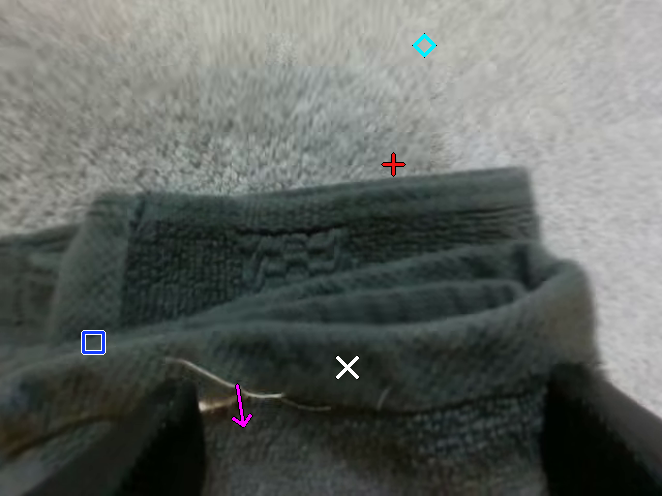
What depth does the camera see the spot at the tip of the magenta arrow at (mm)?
That's 124 mm.
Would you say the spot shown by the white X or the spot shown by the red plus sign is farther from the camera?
The spot shown by the red plus sign, it's more distant.
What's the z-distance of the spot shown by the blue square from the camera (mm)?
The spot shown by the blue square sits about 129 mm away.
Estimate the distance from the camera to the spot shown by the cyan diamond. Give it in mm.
187 mm or so.
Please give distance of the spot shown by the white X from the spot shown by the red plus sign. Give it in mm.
roughly 91 mm
